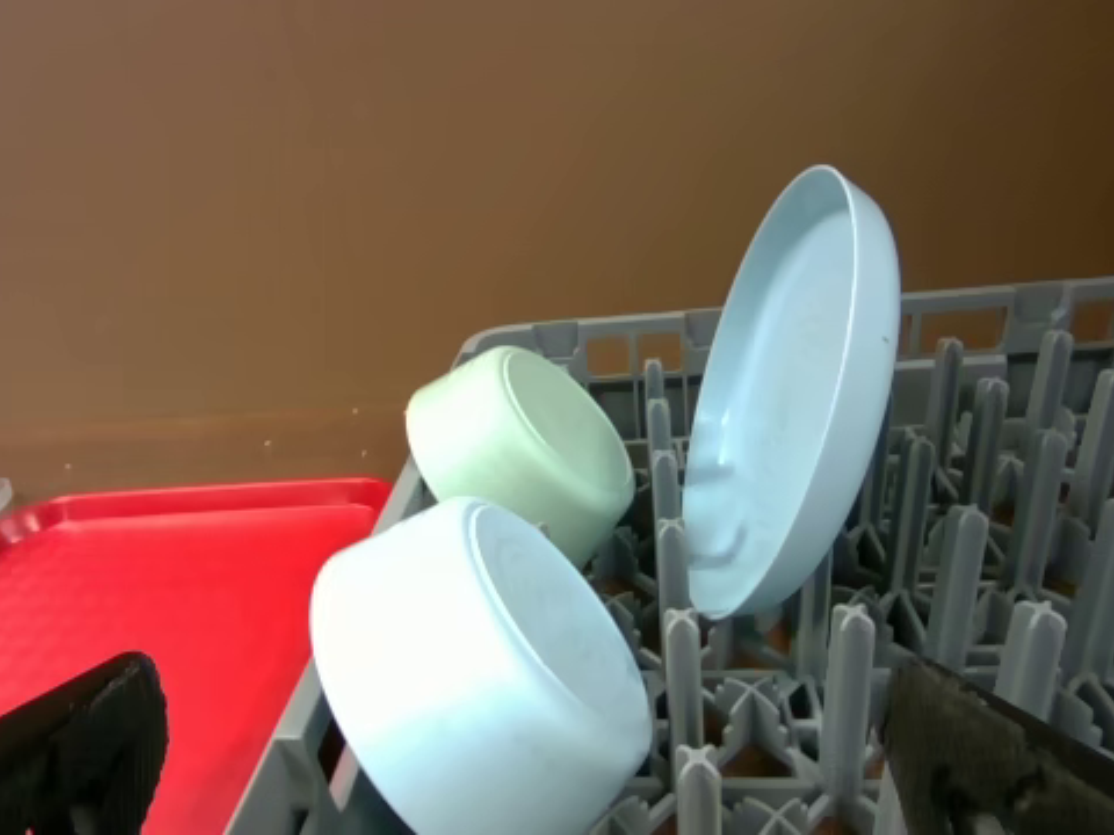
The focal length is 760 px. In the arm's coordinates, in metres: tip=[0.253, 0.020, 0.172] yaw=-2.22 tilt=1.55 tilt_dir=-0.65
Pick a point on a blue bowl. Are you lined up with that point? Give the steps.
Blue bowl: at (474, 673)
Spot straight below the gripper: below the picture
Gap right in the picture ≈ -0.020 m
Gap up in the picture ≈ 0.070 m
Picture right, in the arm's axes = (cos(yaw), sin(yaw)) = (cos(-2.22), sin(-2.22)) = (-0.605, -0.797)
Picture up, in the arm's axes = (-sin(yaw), cos(yaw)) = (0.797, -0.605)
Move = gap right * picture right + gap up * picture up = -0.020 * (-0.605, -0.797) + 0.070 * (0.797, -0.605) = (0.068, -0.026) m
Goal = tip + move = (0.253, 0.020) + (0.068, -0.026) = (0.321, -0.006) m
Distance to move = sqrt(0.068^2 + (-0.026)^2) = 0.073 m
Lined up (within 0.02 m)? 0.073 >= 0.02, so no
